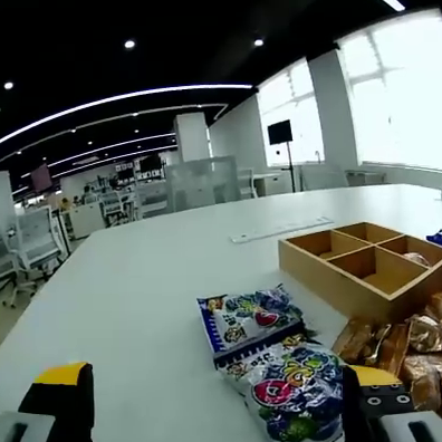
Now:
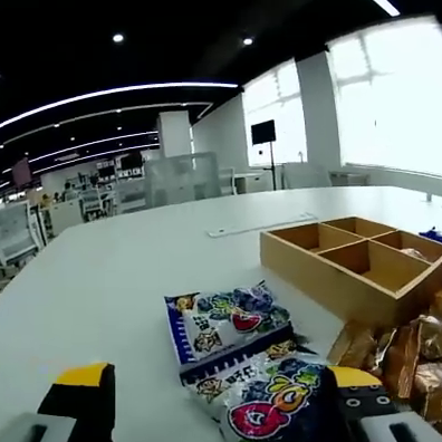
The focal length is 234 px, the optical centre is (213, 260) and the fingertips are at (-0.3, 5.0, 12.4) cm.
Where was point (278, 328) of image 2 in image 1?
[291, 324]
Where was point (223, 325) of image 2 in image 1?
[247, 321]
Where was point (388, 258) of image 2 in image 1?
[390, 263]
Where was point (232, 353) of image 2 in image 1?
[255, 343]
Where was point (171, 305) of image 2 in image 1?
[203, 305]
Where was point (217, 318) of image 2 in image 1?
[242, 316]
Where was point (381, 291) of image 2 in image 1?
[377, 294]
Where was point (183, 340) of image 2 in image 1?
[215, 334]
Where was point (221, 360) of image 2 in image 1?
[246, 348]
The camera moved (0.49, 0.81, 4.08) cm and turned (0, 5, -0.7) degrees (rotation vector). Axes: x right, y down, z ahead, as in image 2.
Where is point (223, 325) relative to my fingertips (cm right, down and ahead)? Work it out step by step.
In image 1: (247, 321)
Lens distortion: small
Corrected for the turn = (247, 321) rotated by (0, -5, 0.7) degrees = (226, 321)
Shift in y = 321 - 325 = -4 px, too small to triangulate
Depth ~ 16.9 cm
Right of the camera = (x - centre x) * depth / focal length = (223 - 213) * 16.9 / 234 = 0.7 cm
Down from the camera = (y - centre y) * depth / focal length = (325 - 260) * 16.9 / 234 = 4.7 cm
Offset = (right, down, depth) - fingertips = (0.7, 4.7, 16.9) - (-0.3, 5.0, 12.4) = (1.0, -0.3, 4.5) cm
Between the fingers? no
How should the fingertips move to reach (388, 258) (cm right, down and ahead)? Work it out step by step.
In image 1: (390, 263)
Lens distortion: too large to triangulate
Depth ~ 21.7 cm
Right of the camera ~ 20.4 cm
Down from the camera ~ -0.2 cm
Offset = (right, down, depth) - fingertips = (20.4, -0.2, 21.7) - (-0.3, 5.0, 12.4) = (20.7, -5.2, 9.3) cm
Between the fingers? no
